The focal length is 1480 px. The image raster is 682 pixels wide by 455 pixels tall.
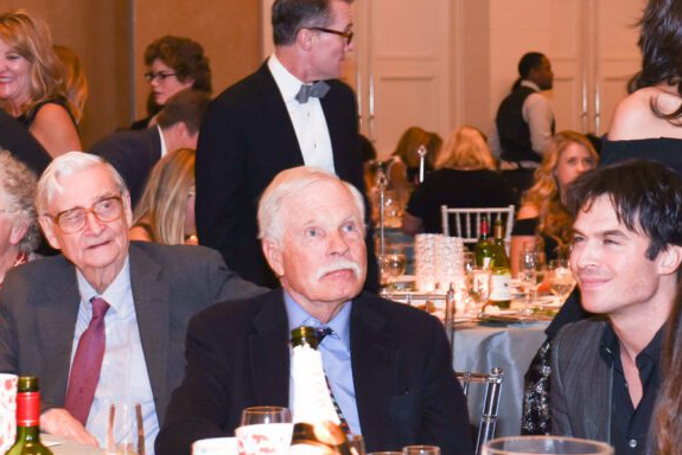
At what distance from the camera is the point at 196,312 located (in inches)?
142

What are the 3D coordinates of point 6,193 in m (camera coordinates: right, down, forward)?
(-0.88, -0.09, 3.88)

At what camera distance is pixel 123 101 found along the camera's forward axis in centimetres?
1000

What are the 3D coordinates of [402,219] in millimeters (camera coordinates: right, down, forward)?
(330, -41, 7915)

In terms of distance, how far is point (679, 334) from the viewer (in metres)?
2.33

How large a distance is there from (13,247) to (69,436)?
88cm

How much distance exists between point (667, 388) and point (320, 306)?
102 centimetres

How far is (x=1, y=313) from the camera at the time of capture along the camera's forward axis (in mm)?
3608

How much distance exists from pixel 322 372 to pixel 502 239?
4.51m

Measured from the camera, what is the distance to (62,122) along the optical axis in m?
5.59

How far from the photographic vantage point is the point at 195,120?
591 cm

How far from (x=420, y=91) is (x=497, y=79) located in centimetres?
69

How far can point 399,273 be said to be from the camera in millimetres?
5590

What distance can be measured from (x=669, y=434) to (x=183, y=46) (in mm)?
5303

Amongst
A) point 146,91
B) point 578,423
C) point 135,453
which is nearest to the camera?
point 135,453

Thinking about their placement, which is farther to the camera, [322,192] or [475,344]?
[475,344]

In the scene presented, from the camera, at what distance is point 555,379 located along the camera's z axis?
3141 mm

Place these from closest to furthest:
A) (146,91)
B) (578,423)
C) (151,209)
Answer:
1. (578,423)
2. (151,209)
3. (146,91)

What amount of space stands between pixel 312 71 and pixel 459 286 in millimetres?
1046

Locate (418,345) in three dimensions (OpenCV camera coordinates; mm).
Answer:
(164, 251, 3142)

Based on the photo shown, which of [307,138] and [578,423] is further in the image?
[307,138]

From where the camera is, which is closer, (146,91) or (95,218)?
(95,218)

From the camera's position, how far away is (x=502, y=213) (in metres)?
7.92
